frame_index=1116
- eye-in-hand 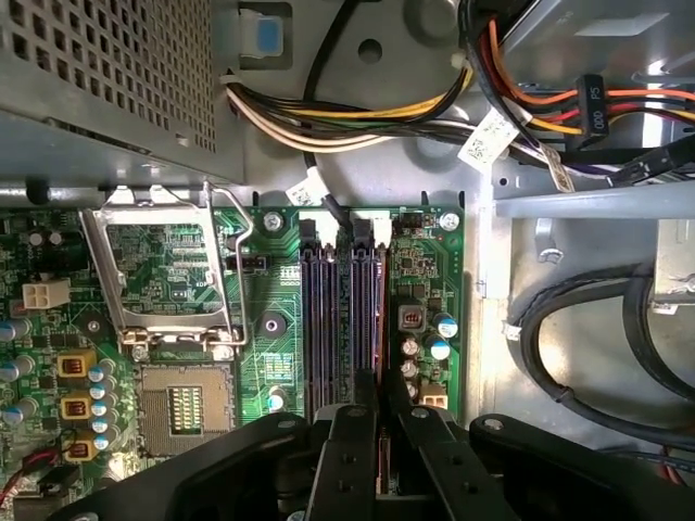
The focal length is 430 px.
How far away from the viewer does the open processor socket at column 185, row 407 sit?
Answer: Its depth is about 18.4 cm.
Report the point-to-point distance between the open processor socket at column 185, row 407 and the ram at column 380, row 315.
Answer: Roughly 9.5 cm.
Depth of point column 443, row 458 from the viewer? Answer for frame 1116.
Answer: Roughly 9.0 cm from the viewpoint.
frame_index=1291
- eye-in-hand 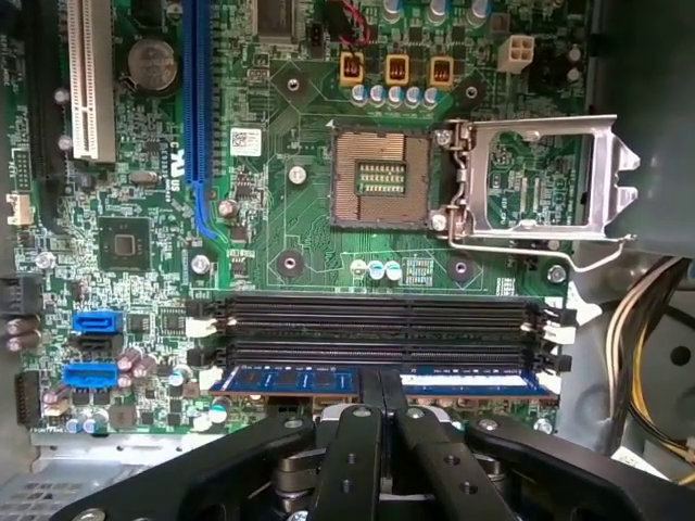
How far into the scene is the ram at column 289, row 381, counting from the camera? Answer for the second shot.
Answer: It's about 17.6 cm away.
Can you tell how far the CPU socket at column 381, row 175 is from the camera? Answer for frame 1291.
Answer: 18.4 cm.
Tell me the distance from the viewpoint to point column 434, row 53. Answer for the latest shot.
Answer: The camera is 17.8 cm from point column 434, row 53.
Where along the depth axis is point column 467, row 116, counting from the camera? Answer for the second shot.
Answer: 18.2 cm.
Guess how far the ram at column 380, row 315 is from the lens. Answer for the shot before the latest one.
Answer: Roughly 16.2 cm from the viewpoint.
